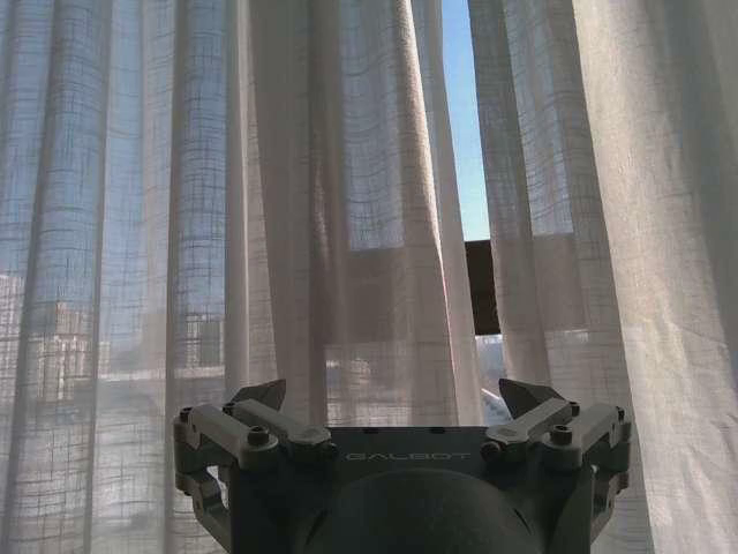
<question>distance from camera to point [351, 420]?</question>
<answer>21.2 inches.</answer>
